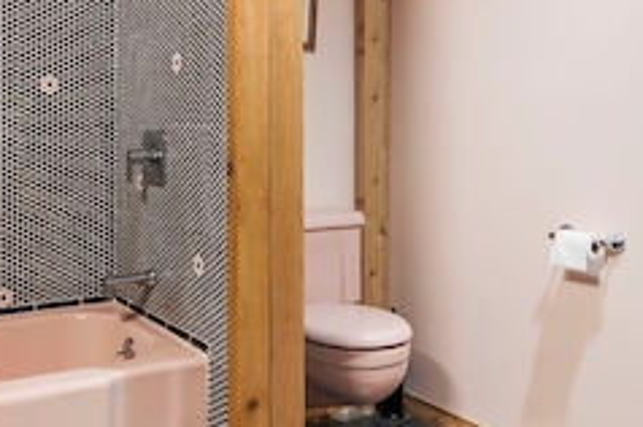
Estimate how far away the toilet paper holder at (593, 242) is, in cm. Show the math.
Edges: (548, 232), (624, 248)
Physical size ~ 23.5 cm
Size in pixels = sqrt((624 - 548)**2 + (248 - 232)**2) = 78 px
Focal length ~ 730 px
Depth = focal length * physical size / size in pixels = 730 * 23.5 / 78 = 219.9 cm
